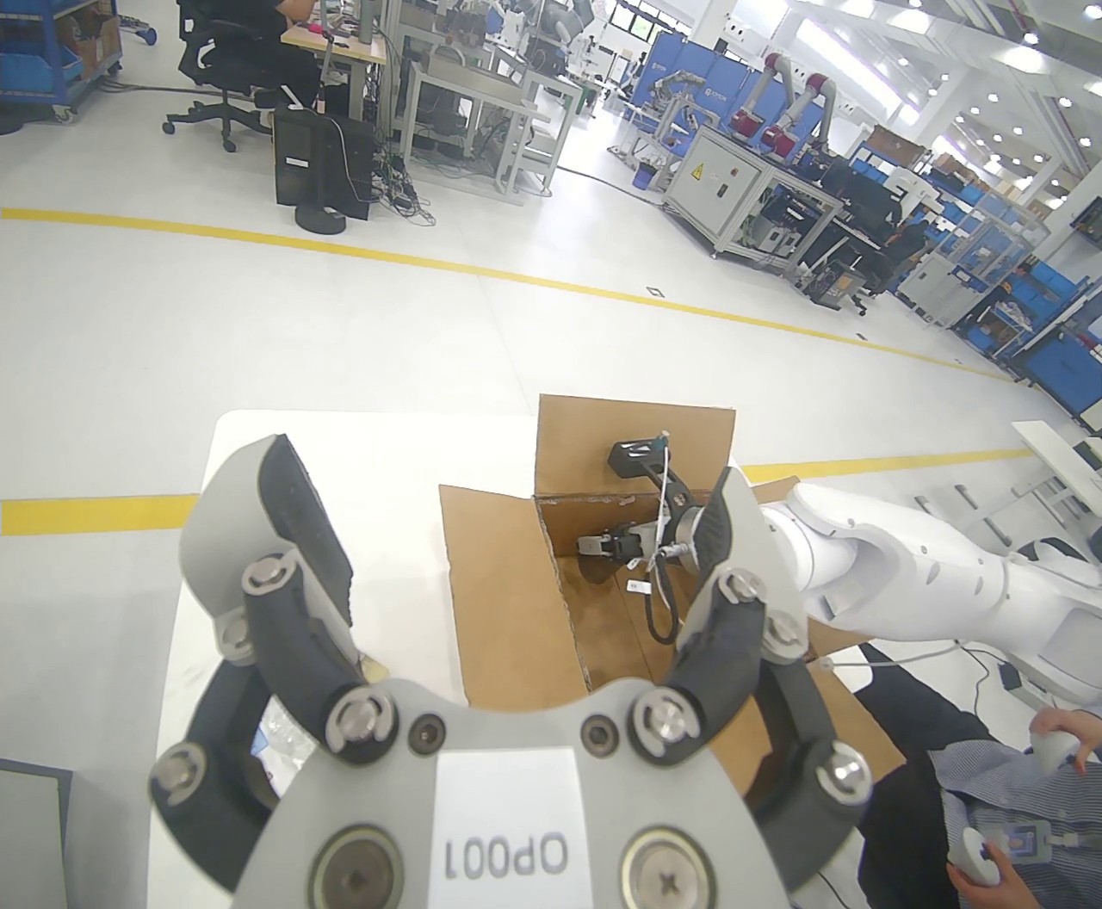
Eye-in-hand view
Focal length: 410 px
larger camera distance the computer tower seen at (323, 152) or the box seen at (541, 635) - The computer tower
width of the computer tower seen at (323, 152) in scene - 472 mm
